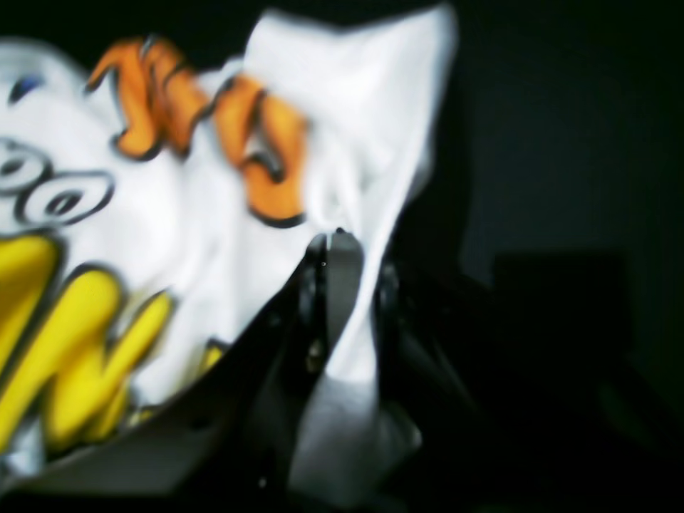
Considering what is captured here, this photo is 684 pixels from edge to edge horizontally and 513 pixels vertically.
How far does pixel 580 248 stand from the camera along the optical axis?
0.13m

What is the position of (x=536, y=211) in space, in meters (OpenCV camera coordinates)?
(0.072, -0.016, 0.140)

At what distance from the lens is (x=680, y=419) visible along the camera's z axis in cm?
10.8

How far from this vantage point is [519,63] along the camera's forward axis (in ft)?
0.53

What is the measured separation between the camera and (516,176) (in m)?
0.15

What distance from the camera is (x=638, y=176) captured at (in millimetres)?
133

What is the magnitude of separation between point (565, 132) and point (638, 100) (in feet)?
0.09

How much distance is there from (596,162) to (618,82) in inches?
1.45

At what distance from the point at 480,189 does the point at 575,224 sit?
3.5 cm

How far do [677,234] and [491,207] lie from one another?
60 millimetres

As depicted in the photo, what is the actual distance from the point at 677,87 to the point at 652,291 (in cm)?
8.1

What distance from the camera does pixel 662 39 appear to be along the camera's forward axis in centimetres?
14.6

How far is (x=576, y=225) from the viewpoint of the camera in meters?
0.13

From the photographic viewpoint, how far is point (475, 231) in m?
0.14

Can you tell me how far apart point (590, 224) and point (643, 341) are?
1.63 inches

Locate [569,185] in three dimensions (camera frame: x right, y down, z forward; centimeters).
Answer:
(8.4, -2.6, 14.0)

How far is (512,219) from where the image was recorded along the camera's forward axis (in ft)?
0.47

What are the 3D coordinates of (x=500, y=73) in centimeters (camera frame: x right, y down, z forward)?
(6.8, -7.8, 16.4)
